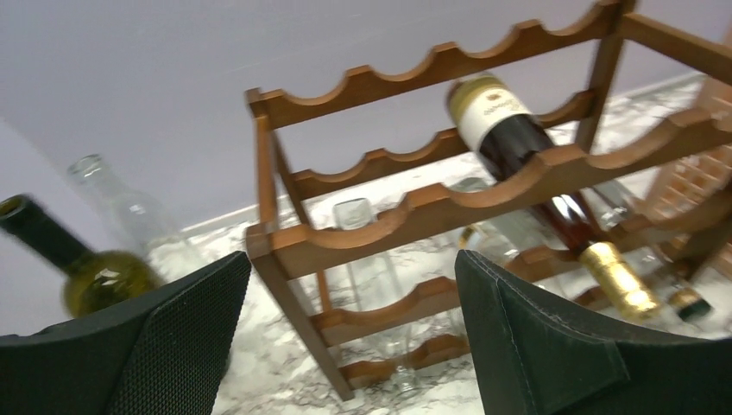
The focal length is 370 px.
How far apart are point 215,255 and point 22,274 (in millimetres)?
233

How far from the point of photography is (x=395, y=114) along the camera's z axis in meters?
0.64

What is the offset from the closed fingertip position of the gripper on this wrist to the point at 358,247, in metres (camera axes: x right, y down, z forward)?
(0.000, 0.005, 0.106)

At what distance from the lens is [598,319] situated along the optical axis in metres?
0.08

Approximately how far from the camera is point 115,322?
7.8 centimetres

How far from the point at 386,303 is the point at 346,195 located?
231 mm

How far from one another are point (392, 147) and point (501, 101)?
28.6 cm

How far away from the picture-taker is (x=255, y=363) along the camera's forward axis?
0.46 metres

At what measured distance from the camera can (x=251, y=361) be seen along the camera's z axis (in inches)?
18.33

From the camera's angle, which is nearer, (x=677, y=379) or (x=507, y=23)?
(x=677, y=379)

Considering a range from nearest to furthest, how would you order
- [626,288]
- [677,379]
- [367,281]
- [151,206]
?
[677,379], [626,288], [151,206], [367,281]

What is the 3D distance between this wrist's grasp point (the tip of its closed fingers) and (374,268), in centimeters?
37.9

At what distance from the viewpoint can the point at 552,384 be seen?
7.5 cm

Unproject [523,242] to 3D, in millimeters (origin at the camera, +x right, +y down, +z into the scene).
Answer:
(163, 32, 394)

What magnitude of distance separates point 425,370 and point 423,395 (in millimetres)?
27

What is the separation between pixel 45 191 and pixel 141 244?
239 mm

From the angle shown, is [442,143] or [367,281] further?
[367,281]

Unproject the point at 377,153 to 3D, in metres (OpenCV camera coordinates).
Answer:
(0.010, -0.073, 0.468)

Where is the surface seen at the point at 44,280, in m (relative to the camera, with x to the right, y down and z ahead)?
(-0.412, 0.087, 0.469)

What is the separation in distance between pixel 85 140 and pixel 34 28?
0.15m

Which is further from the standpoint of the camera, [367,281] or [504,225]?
[367,281]

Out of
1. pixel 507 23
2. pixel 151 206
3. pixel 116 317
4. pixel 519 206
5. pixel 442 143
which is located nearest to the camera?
pixel 116 317

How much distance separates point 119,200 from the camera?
39.1cm

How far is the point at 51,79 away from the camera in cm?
47.0

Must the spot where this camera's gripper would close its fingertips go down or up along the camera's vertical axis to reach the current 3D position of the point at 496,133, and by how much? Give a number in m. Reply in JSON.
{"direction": "up", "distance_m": 0.103}

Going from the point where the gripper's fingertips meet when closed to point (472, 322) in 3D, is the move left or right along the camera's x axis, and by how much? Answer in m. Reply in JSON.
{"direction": "right", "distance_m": 0.043}

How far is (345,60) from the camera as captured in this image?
54.9 cm
